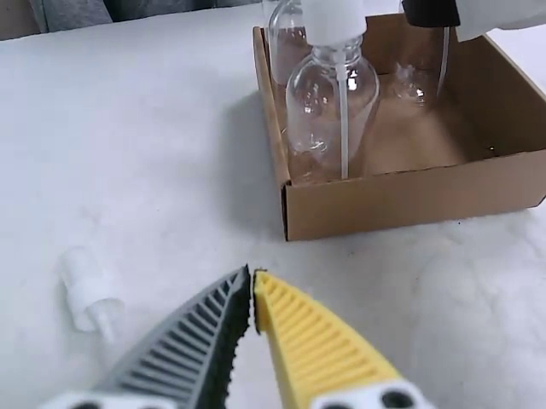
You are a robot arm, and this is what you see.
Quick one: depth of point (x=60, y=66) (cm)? 33.4
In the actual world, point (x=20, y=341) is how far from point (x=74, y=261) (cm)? 4.6
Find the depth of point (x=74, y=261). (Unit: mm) 215
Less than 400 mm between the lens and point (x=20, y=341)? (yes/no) yes
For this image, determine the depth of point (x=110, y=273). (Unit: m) 0.210
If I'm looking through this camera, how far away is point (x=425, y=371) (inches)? 6.8
